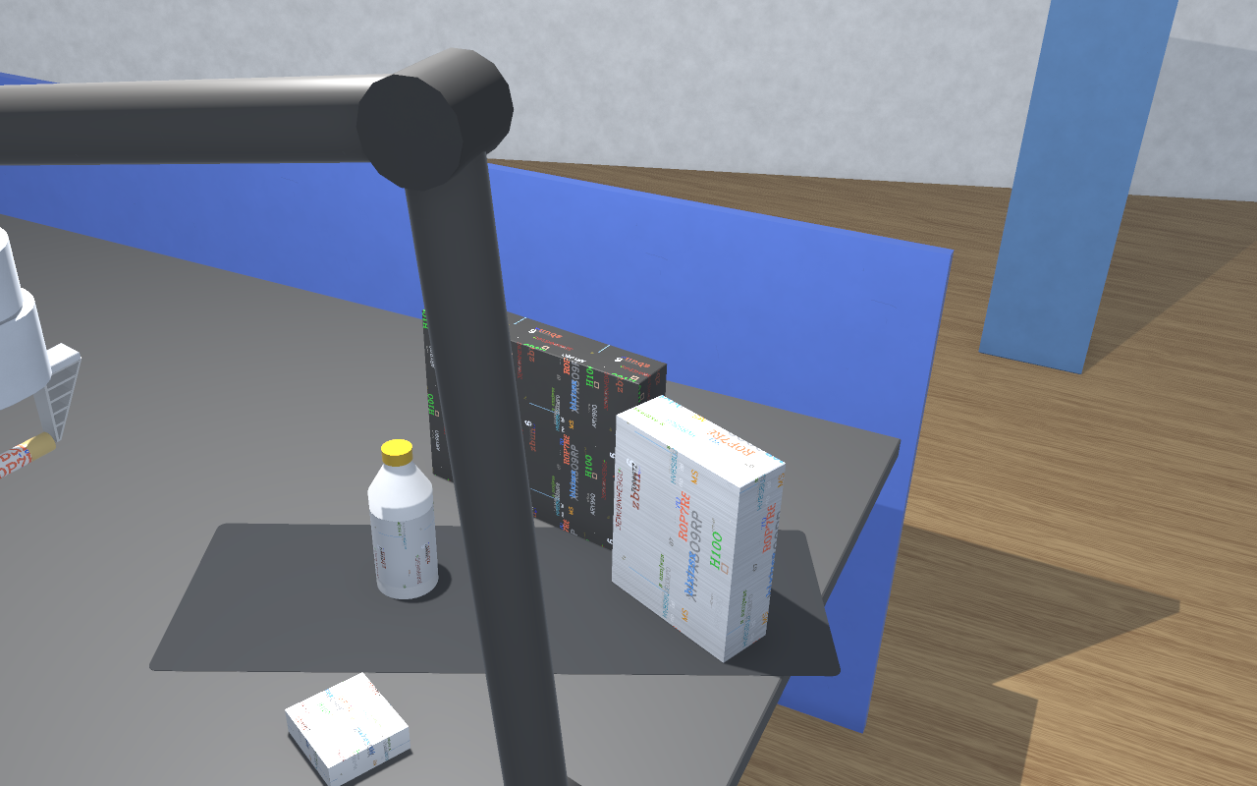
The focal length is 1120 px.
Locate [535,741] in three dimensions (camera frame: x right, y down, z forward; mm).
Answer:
(-59, 220, 710)

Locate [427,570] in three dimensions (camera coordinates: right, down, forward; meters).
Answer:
(-0.207, 0.182, 1.156)

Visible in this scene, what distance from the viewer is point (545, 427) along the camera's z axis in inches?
47.96

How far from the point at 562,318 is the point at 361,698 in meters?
0.822

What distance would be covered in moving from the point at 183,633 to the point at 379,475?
247mm

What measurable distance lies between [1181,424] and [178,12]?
3.657 metres

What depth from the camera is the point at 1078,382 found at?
113.79 inches

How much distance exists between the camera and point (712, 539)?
3.417 feet

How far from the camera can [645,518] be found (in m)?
1.110

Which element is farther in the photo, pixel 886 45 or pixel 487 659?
pixel 886 45

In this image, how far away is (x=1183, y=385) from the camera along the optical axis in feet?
9.493

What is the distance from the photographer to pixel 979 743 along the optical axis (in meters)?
1.810

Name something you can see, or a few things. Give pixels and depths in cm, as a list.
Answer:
- bottle [403,525]: 111.3 cm

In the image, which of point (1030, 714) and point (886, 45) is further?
point (886, 45)

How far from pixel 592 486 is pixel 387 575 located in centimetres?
23.4

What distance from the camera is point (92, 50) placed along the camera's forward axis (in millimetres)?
4265

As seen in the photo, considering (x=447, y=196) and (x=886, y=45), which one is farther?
(x=886, y=45)

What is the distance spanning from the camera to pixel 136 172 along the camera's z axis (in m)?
1.972
